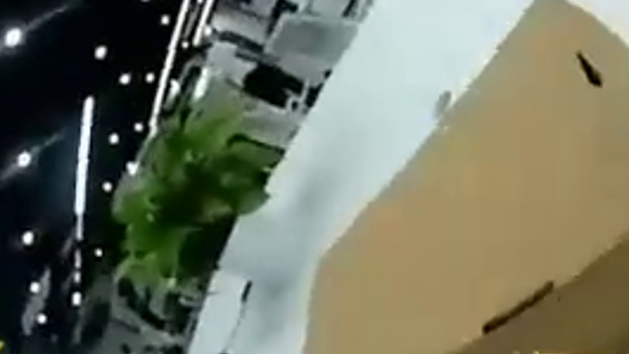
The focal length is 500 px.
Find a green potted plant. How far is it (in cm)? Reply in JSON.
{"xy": [202, 174], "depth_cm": 81.5}
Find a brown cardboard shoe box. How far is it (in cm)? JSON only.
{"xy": [551, 222], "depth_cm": 15.9}
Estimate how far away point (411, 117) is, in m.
0.612
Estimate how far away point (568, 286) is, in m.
0.139
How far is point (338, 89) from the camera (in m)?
1.149
